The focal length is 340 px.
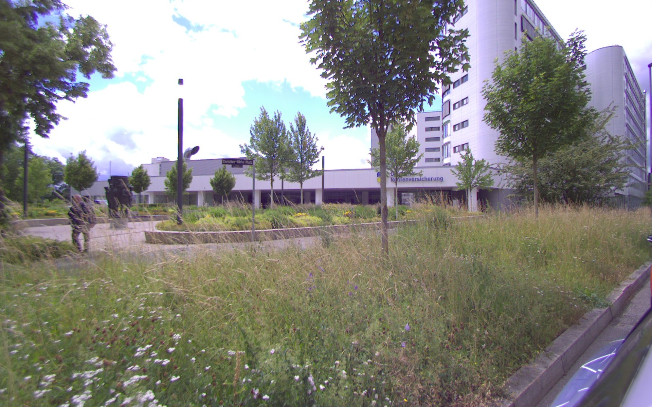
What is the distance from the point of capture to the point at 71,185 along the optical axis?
31.0 metres

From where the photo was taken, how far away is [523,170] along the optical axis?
706 inches

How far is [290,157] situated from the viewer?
2077cm

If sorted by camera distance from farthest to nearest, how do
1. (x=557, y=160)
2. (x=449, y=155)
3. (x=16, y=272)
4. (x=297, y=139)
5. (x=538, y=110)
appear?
1. (x=449, y=155)
2. (x=297, y=139)
3. (x=557, y=160)
4. (x=538, y=110)
5. (x=16, y=272)

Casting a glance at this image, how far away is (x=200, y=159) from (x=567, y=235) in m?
62.6

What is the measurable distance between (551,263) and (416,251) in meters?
2.49

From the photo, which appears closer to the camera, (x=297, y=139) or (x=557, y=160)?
(x=557, y=160)

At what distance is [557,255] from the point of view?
21.5ft

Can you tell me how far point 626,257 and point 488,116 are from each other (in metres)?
6.70

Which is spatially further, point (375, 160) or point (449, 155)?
point (449, 155)

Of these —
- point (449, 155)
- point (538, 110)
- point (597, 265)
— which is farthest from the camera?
point (449, 155)

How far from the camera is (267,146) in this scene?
65.4ft

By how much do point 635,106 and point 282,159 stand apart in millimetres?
88942

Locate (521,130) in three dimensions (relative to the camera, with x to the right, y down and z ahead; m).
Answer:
(6.96, -2.34, 11.76)

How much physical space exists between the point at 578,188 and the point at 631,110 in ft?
237

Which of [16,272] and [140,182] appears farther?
[140,182]

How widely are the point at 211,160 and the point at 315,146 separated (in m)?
43.6

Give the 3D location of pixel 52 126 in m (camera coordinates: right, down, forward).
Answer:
(-8.87, -2.32, 11.09)

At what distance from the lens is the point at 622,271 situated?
20.0 ft

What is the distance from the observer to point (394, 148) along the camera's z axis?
67.8ft

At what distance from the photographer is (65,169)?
30.3 m

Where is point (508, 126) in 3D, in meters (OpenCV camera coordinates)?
(6.65, -2.52, 11.97)

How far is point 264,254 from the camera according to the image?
25.5ft
